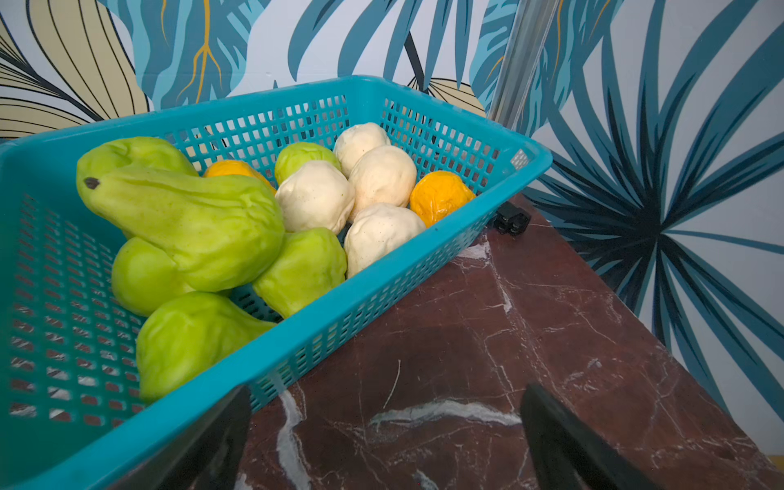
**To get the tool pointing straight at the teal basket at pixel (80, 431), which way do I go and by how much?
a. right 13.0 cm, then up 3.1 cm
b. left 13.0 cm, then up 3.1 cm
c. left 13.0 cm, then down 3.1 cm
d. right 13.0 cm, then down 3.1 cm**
c

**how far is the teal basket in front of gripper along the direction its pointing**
0.7 cm

